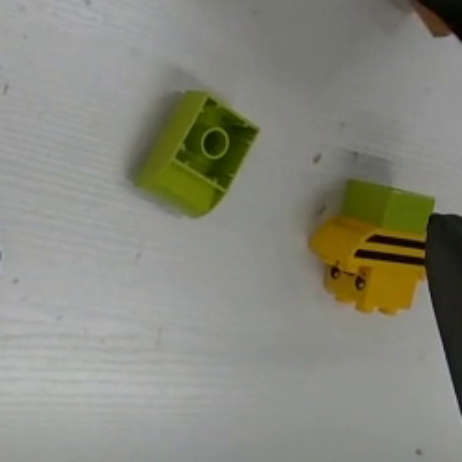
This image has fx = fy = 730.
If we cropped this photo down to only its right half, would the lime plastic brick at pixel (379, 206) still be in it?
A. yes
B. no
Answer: A. yes
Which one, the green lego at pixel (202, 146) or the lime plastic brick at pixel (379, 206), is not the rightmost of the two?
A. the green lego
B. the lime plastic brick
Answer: A. the green lego
